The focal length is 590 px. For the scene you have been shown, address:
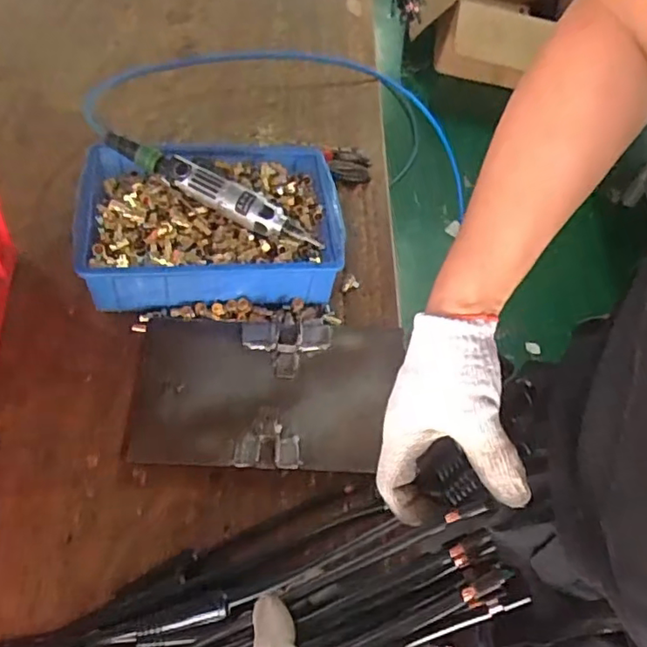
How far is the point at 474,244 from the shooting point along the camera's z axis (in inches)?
16.20

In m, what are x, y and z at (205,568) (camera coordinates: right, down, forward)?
(-0.106, 0.219, 0.526)

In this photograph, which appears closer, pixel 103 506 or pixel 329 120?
pixel 103 506

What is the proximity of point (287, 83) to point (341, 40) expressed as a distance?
0.172m

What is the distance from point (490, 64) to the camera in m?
2.156

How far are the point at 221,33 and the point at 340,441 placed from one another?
0.802 m

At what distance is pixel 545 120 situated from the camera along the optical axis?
1.309ft

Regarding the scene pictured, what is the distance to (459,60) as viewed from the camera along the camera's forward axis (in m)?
2.225

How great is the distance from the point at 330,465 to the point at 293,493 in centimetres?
4.7

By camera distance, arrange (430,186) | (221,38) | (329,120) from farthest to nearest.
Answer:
(430,186) > (221,38) > (329,120)

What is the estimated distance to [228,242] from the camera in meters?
0.682

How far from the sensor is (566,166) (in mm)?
399

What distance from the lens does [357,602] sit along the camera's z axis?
399 mm

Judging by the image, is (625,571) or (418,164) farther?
(418,164)

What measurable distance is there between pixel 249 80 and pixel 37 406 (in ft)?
2.026

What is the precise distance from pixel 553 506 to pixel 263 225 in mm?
413

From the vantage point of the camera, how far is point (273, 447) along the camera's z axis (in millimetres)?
599

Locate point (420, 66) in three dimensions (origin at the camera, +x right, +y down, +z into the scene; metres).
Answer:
(0.396, -1.045, 2.398)

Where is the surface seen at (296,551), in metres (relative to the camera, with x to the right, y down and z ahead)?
(-0.025, 0.211, 0.546)

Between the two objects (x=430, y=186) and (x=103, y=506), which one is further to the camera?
(x=430, y=186)

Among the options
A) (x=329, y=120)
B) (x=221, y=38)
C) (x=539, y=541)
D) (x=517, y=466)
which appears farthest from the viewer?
(x=221, y=38)

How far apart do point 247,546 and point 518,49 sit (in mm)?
2181

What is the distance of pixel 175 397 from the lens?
2.047ft
